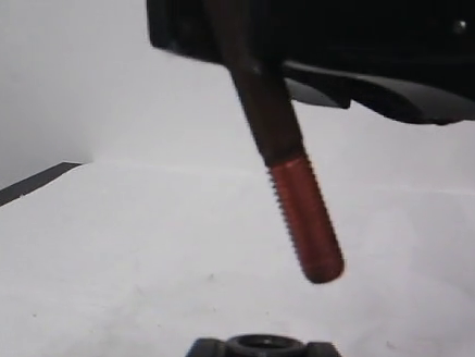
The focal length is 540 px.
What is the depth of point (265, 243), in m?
0.578
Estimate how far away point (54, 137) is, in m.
0.883
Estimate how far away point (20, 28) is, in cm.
81.4
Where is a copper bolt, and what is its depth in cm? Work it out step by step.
Position in the image: (302, 206)
Opposite edges: (288, 160), (328, 281)
Span in pixels = √((328 - 288)² + (281 - 160)²) = 127 px
Actual span ≈ 2.8 cm
Depth = focal length · actual span / span in pixels = 540 · 2.8 / 127 = 11.9 cm
